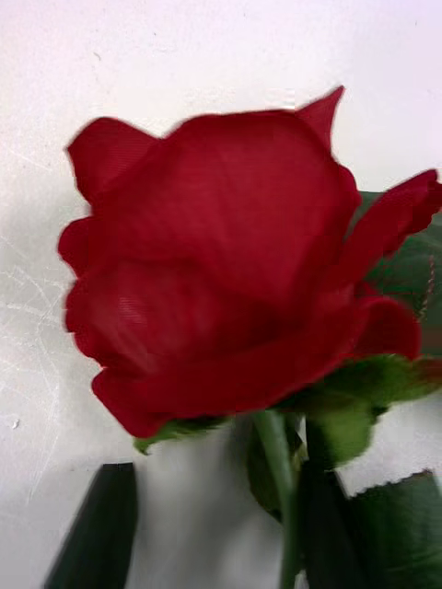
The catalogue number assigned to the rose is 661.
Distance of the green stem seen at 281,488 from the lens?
0.098 meters

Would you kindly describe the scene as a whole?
A single red rose with a green stem and leaves appears against a pale, scratched surface. Two dark, blurred gripper fingers extend into view from the bottom of the frame, with the stem near the right-hand one.

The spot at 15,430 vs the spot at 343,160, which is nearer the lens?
the spot at 15,430

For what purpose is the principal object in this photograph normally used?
It is a rose, which is normally used for decoration or given as a gift.

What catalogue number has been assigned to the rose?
The catalogue number assigned to the rose is 661.

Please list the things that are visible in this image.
The image shows a red rose with a green stem and green leaves, a pale scuffed surface, and two dark gripper fingers at the lower edge.

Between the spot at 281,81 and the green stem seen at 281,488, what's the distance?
0.140 meters

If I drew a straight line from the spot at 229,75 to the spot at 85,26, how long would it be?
0.052 meters

